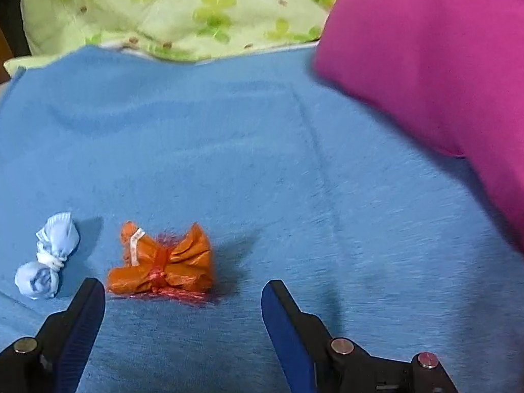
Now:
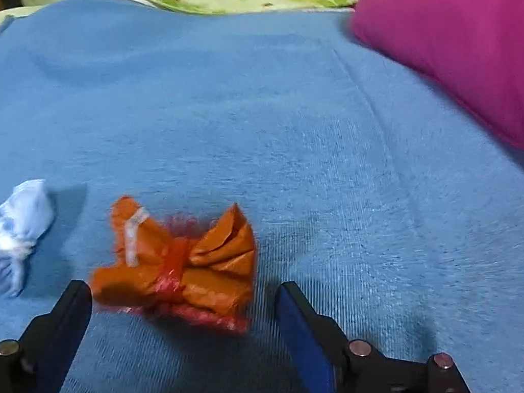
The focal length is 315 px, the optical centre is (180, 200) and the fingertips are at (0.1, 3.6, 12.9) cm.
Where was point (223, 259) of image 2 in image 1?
[190, 257]
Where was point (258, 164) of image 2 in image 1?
[223, 194]
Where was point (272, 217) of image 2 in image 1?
[230, 231]
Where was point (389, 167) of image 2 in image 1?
[320, 188]
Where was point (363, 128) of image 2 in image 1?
[303, 160]
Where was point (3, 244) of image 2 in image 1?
[43, 259]
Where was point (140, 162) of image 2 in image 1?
[140, 197]
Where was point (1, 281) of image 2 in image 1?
[44, 284]
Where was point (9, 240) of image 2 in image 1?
[47, 256]
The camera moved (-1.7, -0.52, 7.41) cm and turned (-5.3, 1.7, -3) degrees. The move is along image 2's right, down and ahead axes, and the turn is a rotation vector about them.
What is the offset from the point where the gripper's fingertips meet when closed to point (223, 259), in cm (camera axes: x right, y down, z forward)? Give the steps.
Same point in image 1: (190, 257)
Lens distortion: small
Without the rotation = (190, 257) rotated by (5.3, -1.7, 3) degrees = (178, 228)
Parallax in x = 178 - 223 = -45 px
Pixels from centre = 178 - 180 = -2 px
Depth = (focal length * move right - pixels from centre * move ahead) / parallax = (315 * (-1.7) - (-2) * 7.41) / (-45) = (-535.5 - (-14.82)) / (-45) = -520.68 / (-45) = 11.6 cm
Right of the camera = (x - centre x) * depth / focal length = (223 - 180) * 11.6 / 315 = 1.6 cm
Down from the camera = (y - centre y) * depth / focal length = (259 - 200) * 11.6 / 315 = 2.2 cm
Offset = (right, down, depth) - fingertips = (1.6, 2.2, 11.6) - (0.1, 3.6, 12.9) = (1.5, -1.4, -1.3) cm
Is that point where the fingertips would close? maybe
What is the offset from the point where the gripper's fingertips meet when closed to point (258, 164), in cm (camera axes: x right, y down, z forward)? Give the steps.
Same point in image 1: (223, 194)
Lens distortion: small
Without the rotation = (223, 194) rotated by (5.3, -1.7, 3) degrees = (215, 167)
Parallax in x = 215 - 258 = -43 px
Pixels from centre = 215 - 180 = 35 px
Depth = (focal length * move right - pixels from centre * move ahead) / parallax = (315 * (-1.7) - 35 * 7.41) / (-43) = (-535.5 - 259.35) / (-43) = -794.85 / (-43) = 18.5 cm
Right of the camera: about 4.8 cm
Down from the camera: about -2.2 cm
Offset = (right, down, depth) - fingertips = (4.8, -2.2, 18.5) - (0.1, 3.6, 12.9) = (4.7, -5.8, 5.6) cm
Is that point where the fingertips would close? no
